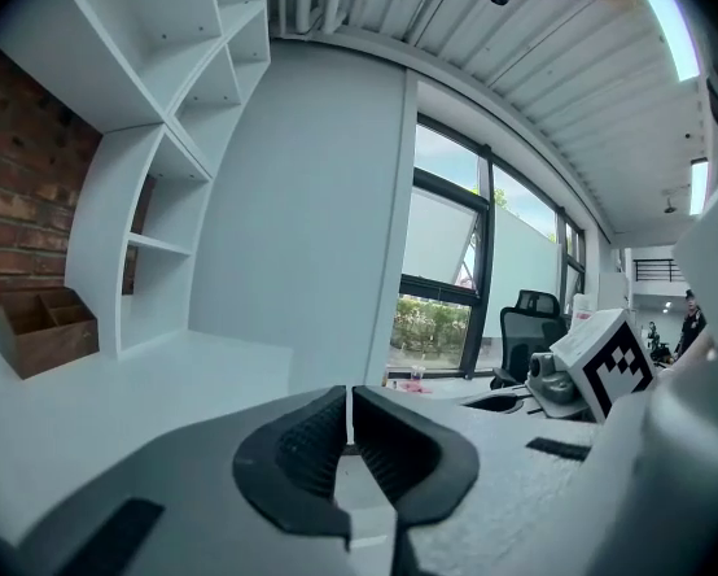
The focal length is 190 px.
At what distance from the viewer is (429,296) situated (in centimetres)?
137.8

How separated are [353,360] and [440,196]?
1.426 m

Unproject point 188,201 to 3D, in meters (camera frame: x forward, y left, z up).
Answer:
(0.472, 0.542, 0.281)

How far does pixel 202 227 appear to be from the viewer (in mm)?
757

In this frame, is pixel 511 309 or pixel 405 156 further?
pixel 511 309

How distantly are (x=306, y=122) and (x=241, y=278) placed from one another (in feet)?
2.995

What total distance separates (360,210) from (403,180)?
333mm

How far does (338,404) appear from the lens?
92 mm

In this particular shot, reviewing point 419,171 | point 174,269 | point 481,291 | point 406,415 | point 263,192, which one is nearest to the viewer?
point 406,415

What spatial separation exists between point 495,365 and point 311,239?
197.2 centimetres

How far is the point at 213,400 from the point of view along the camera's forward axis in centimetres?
25.8

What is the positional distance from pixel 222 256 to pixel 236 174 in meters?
0.418

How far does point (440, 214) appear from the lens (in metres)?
1.518

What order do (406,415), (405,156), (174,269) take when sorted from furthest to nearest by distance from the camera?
(405,156), (174,269), (406,415)

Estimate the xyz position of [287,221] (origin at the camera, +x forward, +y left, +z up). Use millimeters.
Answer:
(867, 339, 319)

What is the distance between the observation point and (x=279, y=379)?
0.402m

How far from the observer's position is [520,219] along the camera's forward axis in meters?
1.727

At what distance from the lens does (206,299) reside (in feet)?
2.528

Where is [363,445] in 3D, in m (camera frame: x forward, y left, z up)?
(0.089, -0.003, -0.085)

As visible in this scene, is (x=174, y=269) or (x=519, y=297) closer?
(x=174, y=269)

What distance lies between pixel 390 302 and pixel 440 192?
107.1 centimetres

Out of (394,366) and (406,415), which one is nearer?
(406,415)

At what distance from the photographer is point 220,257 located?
2.579ft
